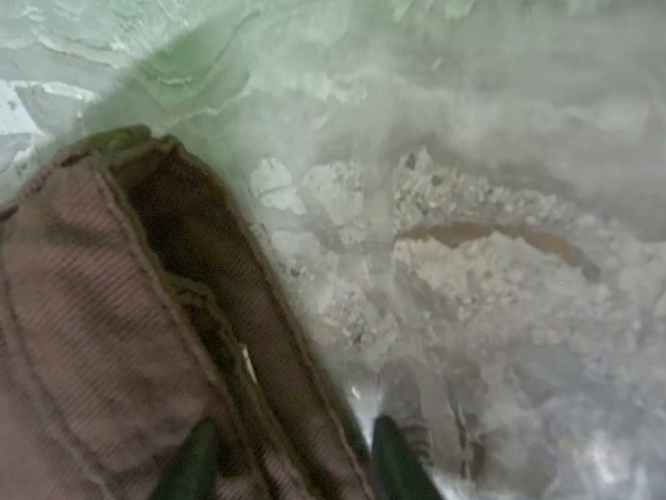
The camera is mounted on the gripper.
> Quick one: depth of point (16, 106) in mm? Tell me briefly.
117 mm or so.
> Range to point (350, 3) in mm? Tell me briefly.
Close to 84 mm.
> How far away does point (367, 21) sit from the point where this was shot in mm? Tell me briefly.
The camera is 84 mm from point (367, 21).
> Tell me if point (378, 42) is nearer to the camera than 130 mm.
yes
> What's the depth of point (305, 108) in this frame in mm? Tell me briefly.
I'd say 92 mm.
